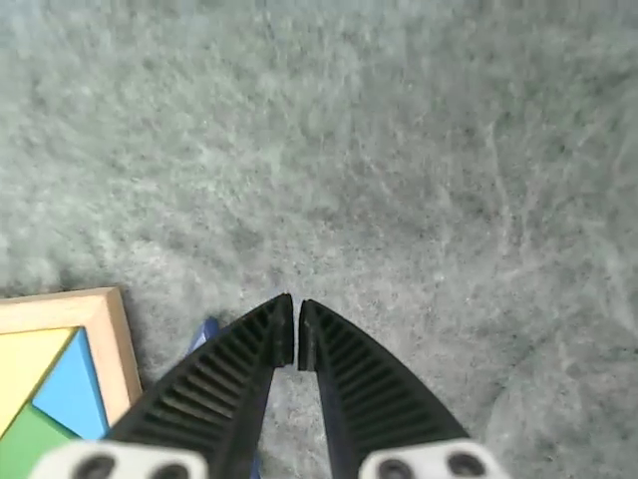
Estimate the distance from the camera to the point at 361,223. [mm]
151 millimeters.
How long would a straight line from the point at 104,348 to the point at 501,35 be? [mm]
164 millimeters.
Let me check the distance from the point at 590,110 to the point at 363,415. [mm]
116 millimeters.
